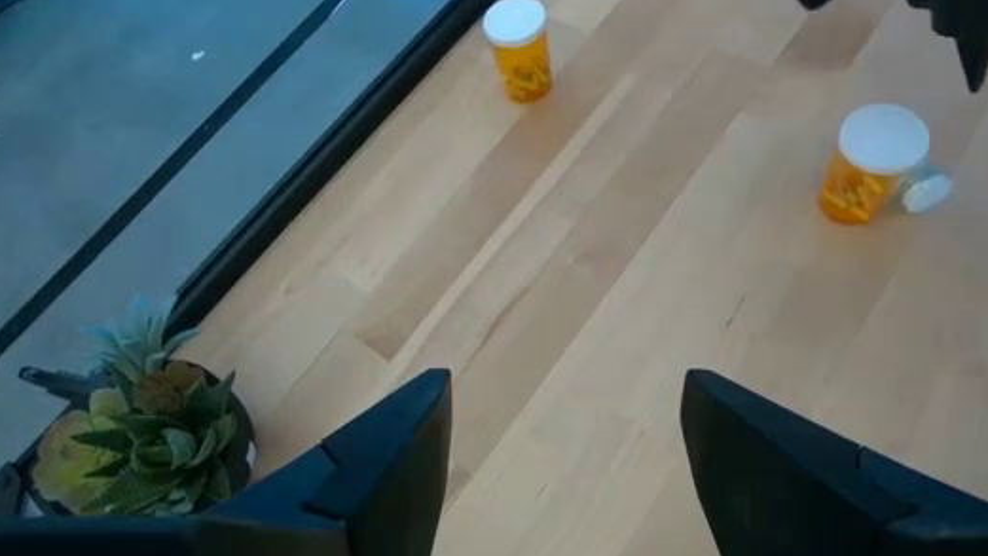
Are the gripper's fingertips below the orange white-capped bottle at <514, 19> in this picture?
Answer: yes
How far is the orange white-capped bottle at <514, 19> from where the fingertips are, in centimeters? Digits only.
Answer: 39.6
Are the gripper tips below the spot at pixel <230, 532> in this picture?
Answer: no
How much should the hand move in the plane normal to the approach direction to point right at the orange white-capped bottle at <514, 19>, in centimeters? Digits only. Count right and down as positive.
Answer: [-0.8, -9.4]
